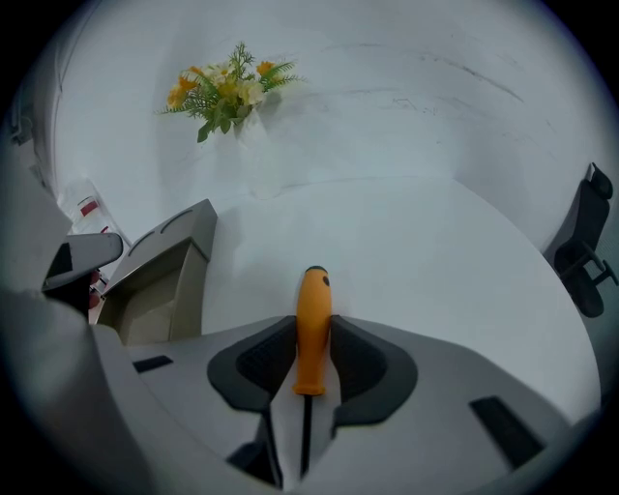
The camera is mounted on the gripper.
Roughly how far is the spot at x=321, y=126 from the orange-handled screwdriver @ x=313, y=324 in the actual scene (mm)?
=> 357
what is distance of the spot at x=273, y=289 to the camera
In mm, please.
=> 147
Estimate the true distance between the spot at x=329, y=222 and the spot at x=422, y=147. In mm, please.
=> 308
